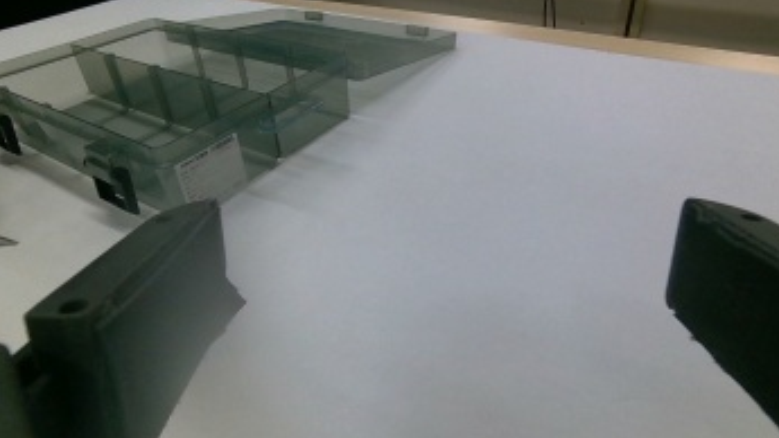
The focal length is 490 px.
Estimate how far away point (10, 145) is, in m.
0.281
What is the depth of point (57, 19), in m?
0.561
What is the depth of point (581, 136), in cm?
27.6
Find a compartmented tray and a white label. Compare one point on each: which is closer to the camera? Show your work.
Compartmented tray: pixel (170, 104), depth ≈ 30.2 cm
White label: pixel (208, 172), depth ≈ 22.7 cm
Compare the depths: 22.7 < 30.2
Closer to the camera: white label
